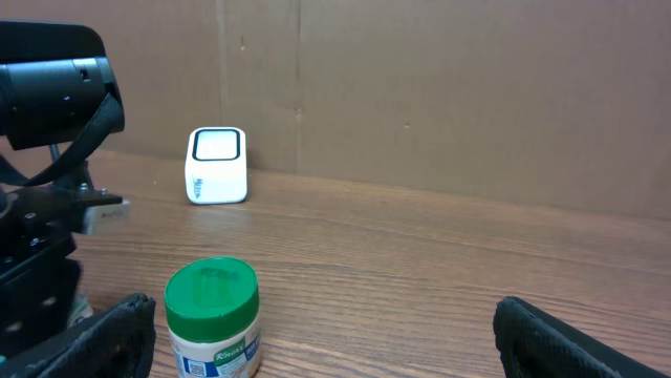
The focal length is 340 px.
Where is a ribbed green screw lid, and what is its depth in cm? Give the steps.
Location: (213, 287)
Edge pixels: (165, 299), (258, 299)
Size in pixels = 258 - 165 = 93 px
True size ≈ 6.3 cm
Depth = focal length * true size / size in pixels = 340 * 6.3 / 93 = 23.0 cm
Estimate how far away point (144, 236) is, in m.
0.441
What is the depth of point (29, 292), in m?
0.196
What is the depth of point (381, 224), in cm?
51.0
